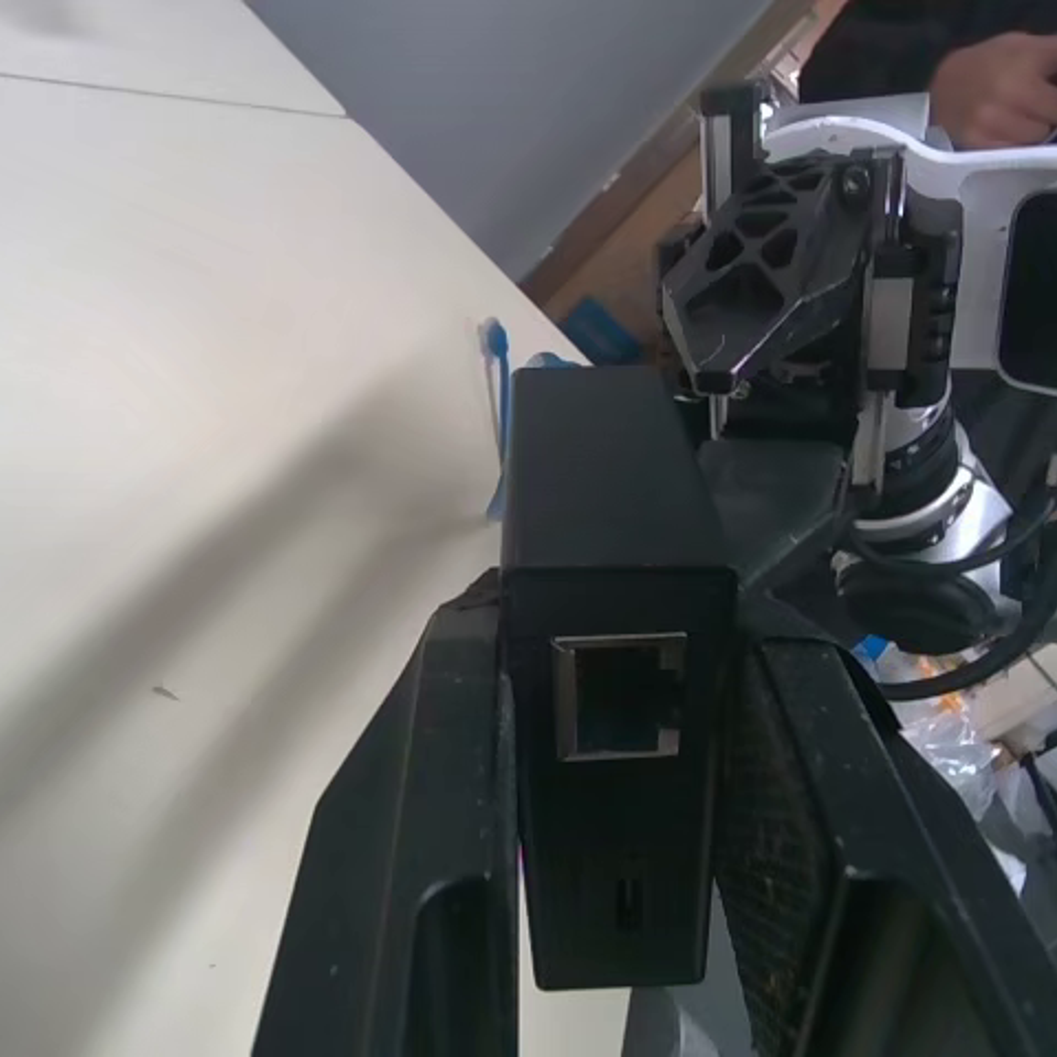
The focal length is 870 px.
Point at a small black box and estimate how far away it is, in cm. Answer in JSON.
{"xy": [617, 578], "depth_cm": 7.8}
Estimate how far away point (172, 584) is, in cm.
24.0
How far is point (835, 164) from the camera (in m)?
0.146
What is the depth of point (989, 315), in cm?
17.1
